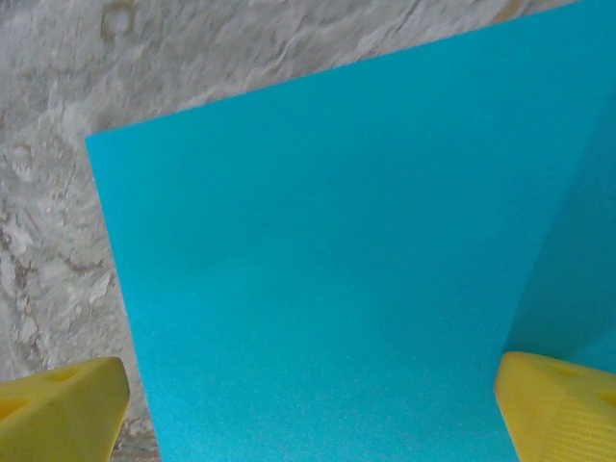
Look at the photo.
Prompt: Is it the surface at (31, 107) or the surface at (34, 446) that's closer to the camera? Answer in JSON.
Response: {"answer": "surface at (34, 446)"}

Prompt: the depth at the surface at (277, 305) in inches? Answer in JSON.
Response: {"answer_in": 4}

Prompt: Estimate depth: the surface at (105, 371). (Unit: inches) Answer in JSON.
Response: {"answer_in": 3}

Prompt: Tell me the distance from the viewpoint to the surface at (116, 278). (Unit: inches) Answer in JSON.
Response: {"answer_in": 5}

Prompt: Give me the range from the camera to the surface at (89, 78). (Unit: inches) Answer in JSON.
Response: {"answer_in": 5}

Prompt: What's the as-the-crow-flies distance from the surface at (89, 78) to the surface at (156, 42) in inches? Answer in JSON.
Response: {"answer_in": 1}

